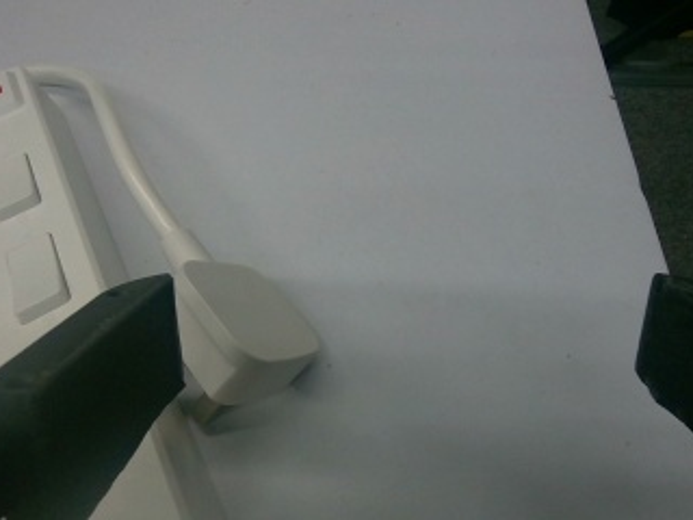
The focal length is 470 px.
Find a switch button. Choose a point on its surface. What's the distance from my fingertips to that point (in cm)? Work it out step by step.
Where the fingertips would meet: pixel (400, 287), depth ≈ 11.2 cm
Switch button: pixel (33, 265), depth ≈ 13.9 cm
Ahead = object depth - fingertip depth = 13.9 - 11.2 = 2.7 cm
Right of the fingertips ≈ -10.7 cm
Down from the fingertips ≈ -0.5 cm
Straight-line distance = √(ahead² + right² + down²) = √(2.7² + (-10.7)² + (-0.5)²) = 11.0 cm
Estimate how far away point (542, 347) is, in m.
0.141
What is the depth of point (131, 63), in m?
0.241
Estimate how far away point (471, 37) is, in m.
0.231
